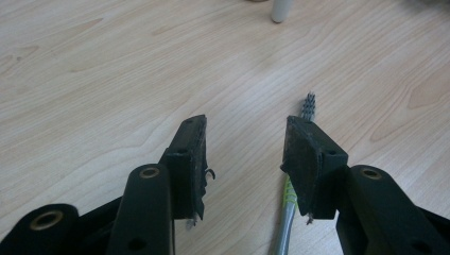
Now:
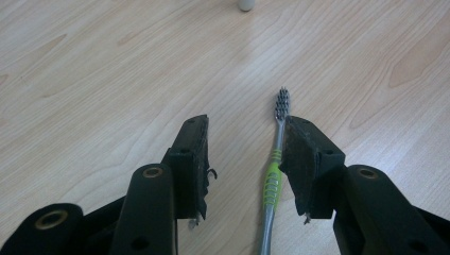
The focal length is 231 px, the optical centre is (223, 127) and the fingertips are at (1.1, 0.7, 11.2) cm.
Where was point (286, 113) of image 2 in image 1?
[312, 116]
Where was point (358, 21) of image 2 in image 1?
[380, 46]
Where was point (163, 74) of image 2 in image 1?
[193, 67]
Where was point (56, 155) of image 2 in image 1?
[75, 128]
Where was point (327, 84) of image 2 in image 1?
[350, 97]
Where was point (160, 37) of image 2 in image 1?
[194, 34]
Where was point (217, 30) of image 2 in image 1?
[248, 35]
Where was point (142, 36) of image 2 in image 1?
[176, 30]
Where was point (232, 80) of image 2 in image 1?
[260, 81]
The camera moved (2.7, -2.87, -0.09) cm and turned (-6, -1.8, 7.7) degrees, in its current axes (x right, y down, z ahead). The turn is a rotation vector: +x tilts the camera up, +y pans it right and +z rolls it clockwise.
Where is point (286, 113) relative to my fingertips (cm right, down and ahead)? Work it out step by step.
Same point in image 1: (312, 116)
Lens distortion: small
Corrected for the turn = (312, 116) rotated by (6, 1.8, -7.7) degrees = (318, 79)
Parallax in y = 79 − 113 = -34 px
Pixels from centre = 79 − 127 = -48 px
Depth = (focal length × move down − pixels from centre × move ahead) ÷ parallax = (231 × (-2.87) − (-48) × (-0.09)) ÷ (-34) = (-662.97 − 4.32) ÷ (-34) = -667.29 ÷ (-34) = 19.6 cm
Right of the camera = (x − centre x) × depth ÷ focal length = (286 − 223) × 19.6 ÷ 231 = 5.3 cm
Down from the camera = (y − centre y) × depth ÷ focal length = (113 − 127) × 19.6 ÷ 231 = -1.2 cm
Offset = (right, down, depth) − fingertips = (5.3, -1.2, 19.6) − (1.1, 0.7, 11.2) = (4.2, -1.9, 8.4) cm
Between the fingers? no
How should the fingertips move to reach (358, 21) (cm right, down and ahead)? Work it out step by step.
Same point in image 1: (380, 46)
Lens distortion: small
Corrected for the turn = (380, 46) rotated by (6, 1.8, -7.7) degrees = (384, -7)
Parallax in y = -7 − 21 = -28 px
Pixels from centre = -7 − 127 = -134 px
Depth = (focal length × move down − pixels from centre × move ahead) ÷ parallax = (231 × (-2.87) − (-134) × (-0.09)) ÷ (-28) = (-662.97 − 12.06) ÷ (-28) = -675.03 ÷ (-28) = 24.1 cm
Right of the camera = (x − centre x) × depth ÷ focal length = (358 − 223) × 24.1 ÷ 231 = 14.1 cm
Down from the camera = (y − centre y) × depth ÷ focal length = (21 − 127) × 24.1 ÷ 231 = -11.1 cm
Offset = (right, down, depth) − fingertips = (14.1, -11.1, 24.1) − (1.1, 0.7, 11.2) = (13.0, -11.8, 12.9) cm
Between the fingers? no
